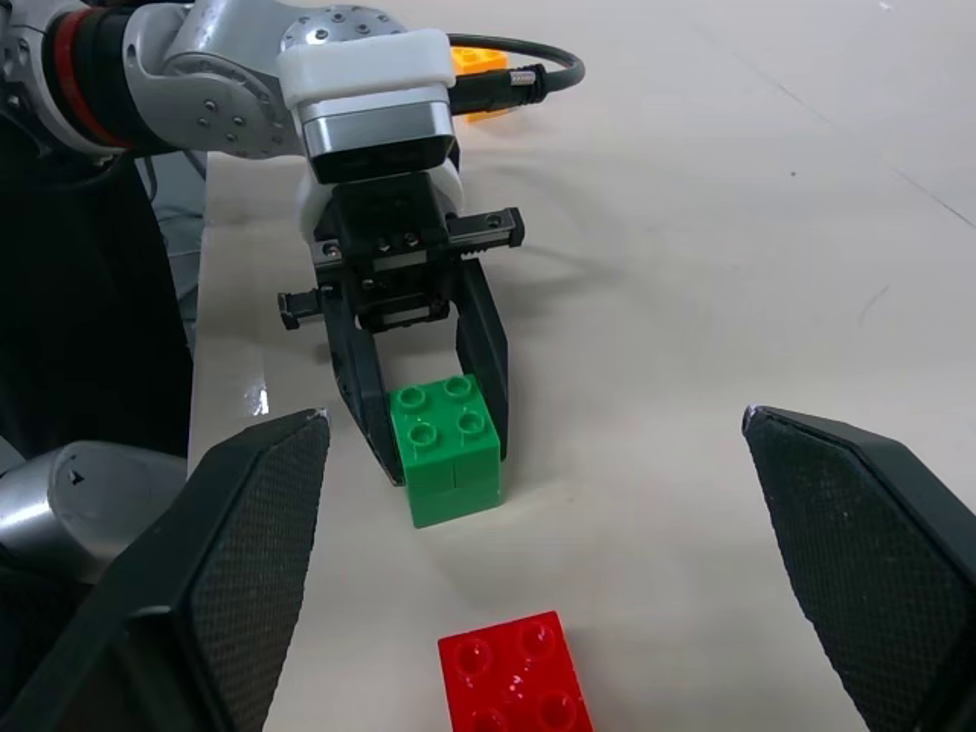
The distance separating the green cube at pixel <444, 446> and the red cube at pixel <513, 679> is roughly 67 millimeters.
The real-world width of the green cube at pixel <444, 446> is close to 29 millimeters.
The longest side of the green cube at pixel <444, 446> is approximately 45 millimeters.
